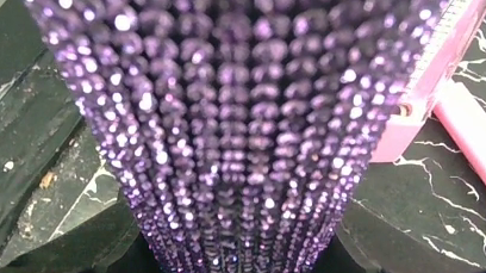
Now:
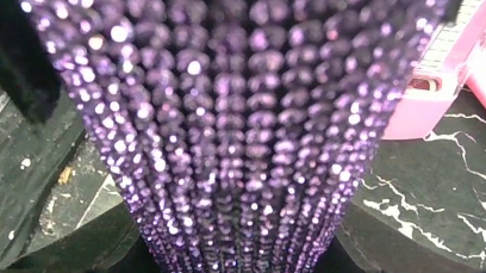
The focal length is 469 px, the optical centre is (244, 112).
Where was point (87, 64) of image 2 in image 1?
moved
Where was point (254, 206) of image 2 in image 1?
moved
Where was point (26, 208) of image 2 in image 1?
[6, 209]
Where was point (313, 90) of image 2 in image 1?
moved
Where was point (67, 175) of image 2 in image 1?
[48, 180]
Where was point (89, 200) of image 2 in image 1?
[69, 206]
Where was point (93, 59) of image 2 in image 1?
moved
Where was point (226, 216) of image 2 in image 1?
moved
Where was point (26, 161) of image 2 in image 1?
[9, 164]
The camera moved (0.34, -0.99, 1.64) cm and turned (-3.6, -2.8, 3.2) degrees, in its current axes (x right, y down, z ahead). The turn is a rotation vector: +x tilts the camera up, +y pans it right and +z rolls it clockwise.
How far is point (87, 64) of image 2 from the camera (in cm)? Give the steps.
In image 1: it moved, so can't triangulate
Depth ≈ 5.7 cm
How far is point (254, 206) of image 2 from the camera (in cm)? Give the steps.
In image 1: it moved, so can't triangulate
Depth ≈ 7.3 cm
